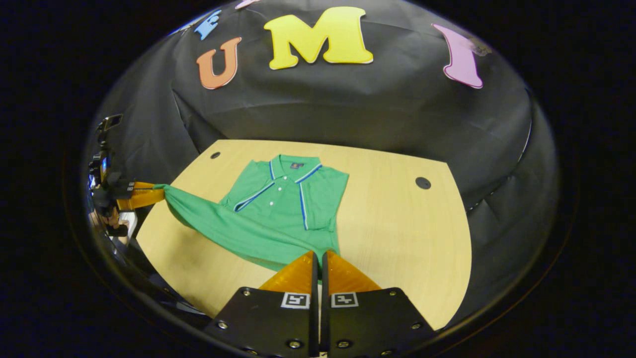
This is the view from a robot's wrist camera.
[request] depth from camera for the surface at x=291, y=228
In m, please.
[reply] Close to 0.353 meters.
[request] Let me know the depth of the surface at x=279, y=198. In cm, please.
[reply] Depth: 42.6 centimeters.
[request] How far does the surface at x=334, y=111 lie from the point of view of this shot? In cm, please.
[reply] 49.6 centimeters, roughly.
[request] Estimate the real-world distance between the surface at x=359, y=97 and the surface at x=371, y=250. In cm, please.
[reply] It comes to 48.7 centimeters.
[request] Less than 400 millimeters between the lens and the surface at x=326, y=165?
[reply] no
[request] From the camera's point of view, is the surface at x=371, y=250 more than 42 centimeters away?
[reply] no
